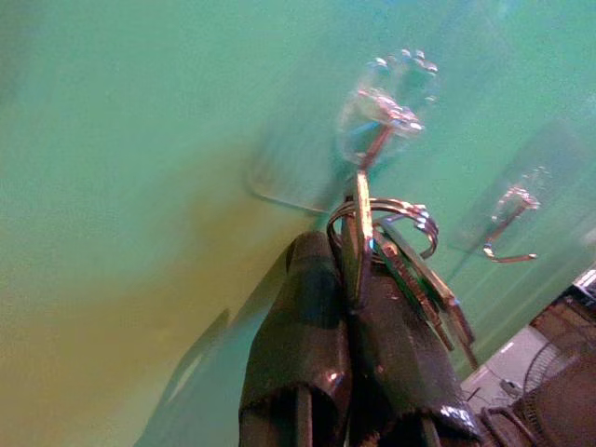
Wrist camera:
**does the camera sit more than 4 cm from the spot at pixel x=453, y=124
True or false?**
true

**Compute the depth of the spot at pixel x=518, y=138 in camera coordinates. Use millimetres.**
about 115 mm

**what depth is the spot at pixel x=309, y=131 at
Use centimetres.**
about 7.6 cm

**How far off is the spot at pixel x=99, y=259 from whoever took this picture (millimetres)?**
about 71 mm

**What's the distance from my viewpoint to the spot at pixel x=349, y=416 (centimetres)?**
about 6.1 cm

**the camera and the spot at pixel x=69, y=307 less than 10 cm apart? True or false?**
true

